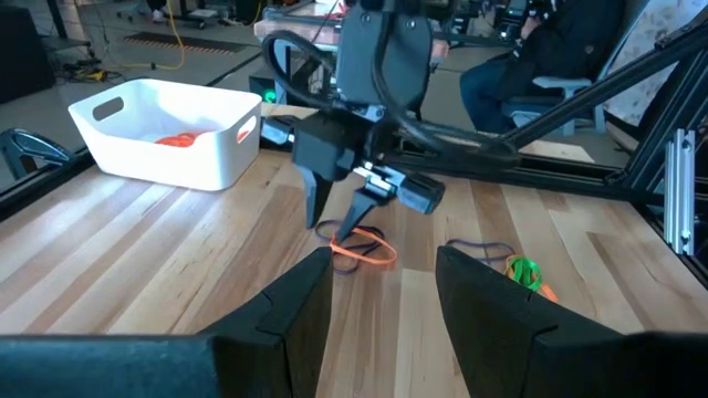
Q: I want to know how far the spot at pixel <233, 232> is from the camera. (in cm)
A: 37.9 cm
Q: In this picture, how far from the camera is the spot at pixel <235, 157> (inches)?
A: 17.1 in
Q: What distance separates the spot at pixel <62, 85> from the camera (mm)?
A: 2947 mm
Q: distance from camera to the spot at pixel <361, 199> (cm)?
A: 32.7 cm
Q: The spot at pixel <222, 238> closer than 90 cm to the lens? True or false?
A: true
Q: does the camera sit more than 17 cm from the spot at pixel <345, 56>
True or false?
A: true
